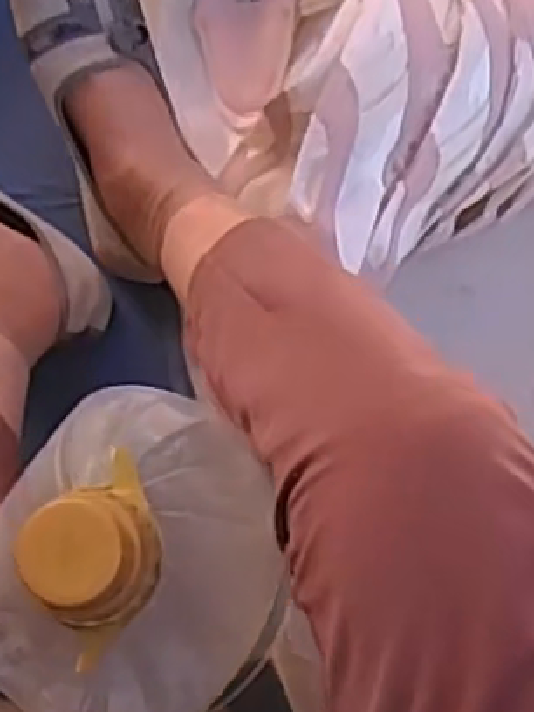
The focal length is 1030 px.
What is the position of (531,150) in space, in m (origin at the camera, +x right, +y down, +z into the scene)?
(0.165, -0.127, 0.664)

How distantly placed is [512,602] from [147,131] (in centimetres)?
44.8

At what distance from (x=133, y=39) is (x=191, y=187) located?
0.358ft

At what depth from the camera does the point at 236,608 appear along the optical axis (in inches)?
17.75

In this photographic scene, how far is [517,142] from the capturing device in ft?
2.159

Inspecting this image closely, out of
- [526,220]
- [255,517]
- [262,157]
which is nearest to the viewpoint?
[255,517]

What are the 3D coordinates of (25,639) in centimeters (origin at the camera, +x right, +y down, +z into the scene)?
(-10.4, 12.2, 43.4)

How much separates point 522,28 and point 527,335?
0.210 meters

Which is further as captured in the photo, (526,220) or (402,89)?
(526,220)

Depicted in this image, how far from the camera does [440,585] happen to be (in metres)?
0.346

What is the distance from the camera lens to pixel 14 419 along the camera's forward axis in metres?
0.612

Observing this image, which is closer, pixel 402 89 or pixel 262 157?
pixel 402 89

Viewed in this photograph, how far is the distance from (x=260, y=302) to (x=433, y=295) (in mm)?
273

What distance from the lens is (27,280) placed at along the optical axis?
0.679 m

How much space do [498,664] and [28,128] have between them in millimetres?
586

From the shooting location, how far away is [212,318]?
56.6 cm

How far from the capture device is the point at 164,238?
2.121 ft

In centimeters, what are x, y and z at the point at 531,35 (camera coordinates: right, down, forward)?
(15.7, -18.9, 63.6)

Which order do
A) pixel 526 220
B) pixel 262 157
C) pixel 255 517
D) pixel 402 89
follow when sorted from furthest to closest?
1. pixel 526 220
2. pixel 262 157
3. pixel 402 89
4. pixel 255 517

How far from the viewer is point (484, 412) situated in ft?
1.218

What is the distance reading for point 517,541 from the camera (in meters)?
0.344
